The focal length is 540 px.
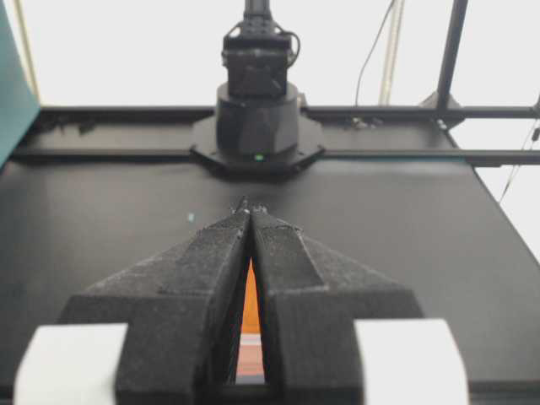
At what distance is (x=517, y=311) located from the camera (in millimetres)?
452

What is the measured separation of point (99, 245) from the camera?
1.735 ft

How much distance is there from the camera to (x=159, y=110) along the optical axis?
807 mm

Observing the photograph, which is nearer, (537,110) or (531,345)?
(531,345)

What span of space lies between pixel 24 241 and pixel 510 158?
61.1 centimetres

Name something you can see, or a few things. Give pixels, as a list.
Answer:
- orange towel (250, 304)

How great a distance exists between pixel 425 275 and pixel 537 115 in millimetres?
502

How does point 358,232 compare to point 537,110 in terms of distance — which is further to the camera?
point 537,110

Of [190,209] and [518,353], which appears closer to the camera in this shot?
[518,353]

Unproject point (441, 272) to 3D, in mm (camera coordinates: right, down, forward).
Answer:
(168, 68, 498)

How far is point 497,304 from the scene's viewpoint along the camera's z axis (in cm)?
46.0

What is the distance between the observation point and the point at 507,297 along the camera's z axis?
0.468 m

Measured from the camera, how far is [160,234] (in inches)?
21.46

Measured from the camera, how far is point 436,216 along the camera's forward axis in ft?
1.908

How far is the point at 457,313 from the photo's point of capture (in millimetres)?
449

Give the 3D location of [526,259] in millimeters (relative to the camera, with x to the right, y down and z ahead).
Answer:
(258, 58, 517)

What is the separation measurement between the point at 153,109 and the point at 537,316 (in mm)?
583

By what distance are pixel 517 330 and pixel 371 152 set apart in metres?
0.330
